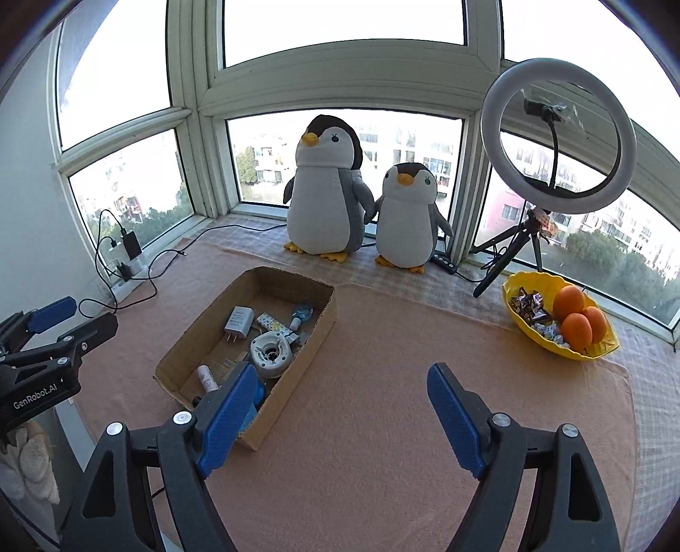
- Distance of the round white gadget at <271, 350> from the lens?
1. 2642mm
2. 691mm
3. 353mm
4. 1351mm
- 3
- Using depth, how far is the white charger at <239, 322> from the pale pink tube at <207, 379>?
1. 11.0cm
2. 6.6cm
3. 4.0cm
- 1
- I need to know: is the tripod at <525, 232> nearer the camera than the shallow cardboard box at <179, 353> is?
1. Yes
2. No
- 2
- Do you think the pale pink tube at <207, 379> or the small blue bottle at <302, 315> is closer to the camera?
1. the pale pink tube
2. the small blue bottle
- 1
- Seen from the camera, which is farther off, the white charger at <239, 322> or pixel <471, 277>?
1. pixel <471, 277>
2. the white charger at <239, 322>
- 1
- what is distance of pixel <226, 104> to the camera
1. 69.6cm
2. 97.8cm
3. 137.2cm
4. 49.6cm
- 4
